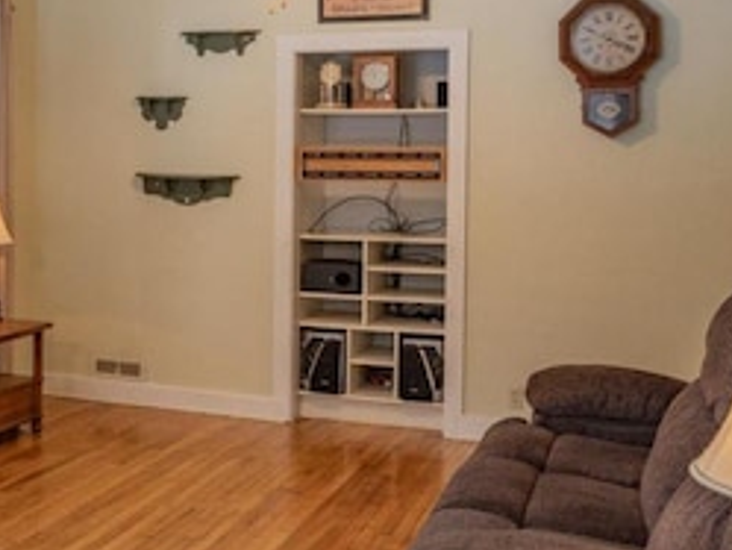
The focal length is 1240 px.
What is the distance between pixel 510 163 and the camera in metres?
6.29

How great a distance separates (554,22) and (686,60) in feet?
2.02

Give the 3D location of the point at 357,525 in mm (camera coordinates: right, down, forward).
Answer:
(-48, 943, 4887)

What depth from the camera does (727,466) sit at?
176cm

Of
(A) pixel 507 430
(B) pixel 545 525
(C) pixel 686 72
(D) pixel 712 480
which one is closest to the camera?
(D) pixel 712 480

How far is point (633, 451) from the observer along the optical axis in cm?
435

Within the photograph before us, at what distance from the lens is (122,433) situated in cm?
615

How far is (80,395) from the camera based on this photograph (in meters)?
6.91

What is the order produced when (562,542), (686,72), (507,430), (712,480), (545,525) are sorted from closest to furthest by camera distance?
(712,480), (562,542), (545,525), (507,430), (686,72)

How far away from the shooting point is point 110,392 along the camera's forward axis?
22.6 ft

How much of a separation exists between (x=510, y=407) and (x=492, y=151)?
49.6 inches

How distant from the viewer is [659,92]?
6.13m

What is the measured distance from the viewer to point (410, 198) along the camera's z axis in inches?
263

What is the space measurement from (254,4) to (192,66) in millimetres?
481

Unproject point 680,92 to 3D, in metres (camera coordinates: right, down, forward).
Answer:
(1.43, -0.86, 6.10)

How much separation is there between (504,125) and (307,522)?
7.72ft

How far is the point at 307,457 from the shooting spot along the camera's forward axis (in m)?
5.89

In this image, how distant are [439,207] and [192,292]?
54.5 inches

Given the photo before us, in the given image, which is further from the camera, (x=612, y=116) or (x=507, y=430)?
(x=612, y=116)

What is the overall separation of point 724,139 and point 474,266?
128cm

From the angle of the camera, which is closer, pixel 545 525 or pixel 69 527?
pixel 545 525

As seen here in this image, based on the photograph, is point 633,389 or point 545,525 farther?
point 633,389

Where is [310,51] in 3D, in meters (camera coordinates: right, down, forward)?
(-0.29, -1.16, 6.44)
